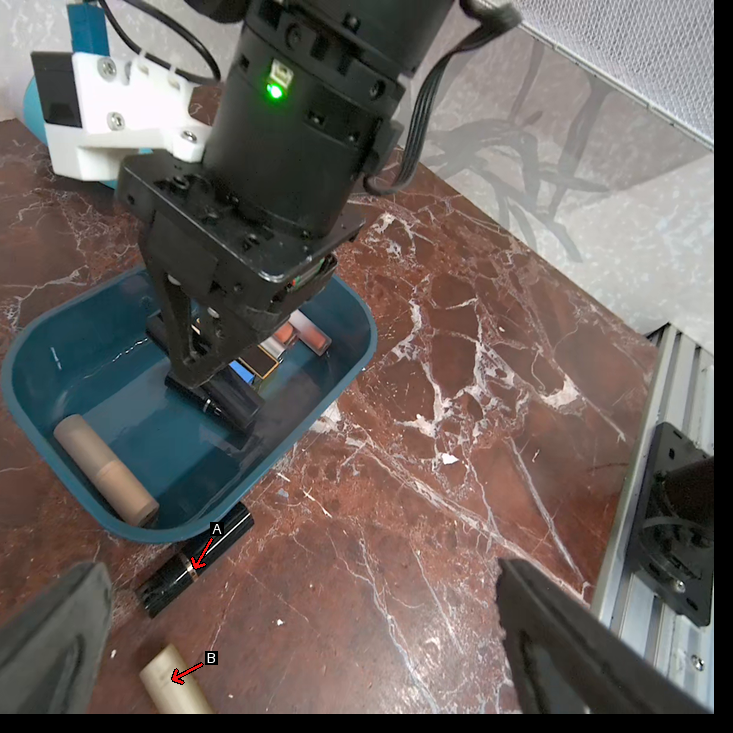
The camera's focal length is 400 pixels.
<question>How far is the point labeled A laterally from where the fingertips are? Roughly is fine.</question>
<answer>Approximately 64 millimeters left.</answer>
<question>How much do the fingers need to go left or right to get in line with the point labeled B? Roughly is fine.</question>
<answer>Best guess: 68 millimeters left.</answer>
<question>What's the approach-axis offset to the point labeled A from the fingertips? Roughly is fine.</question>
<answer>Around 103 millimeters to go.</answer>
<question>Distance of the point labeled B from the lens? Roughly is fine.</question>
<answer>Roughly 215 millimeters from the viewpoint.</answer>
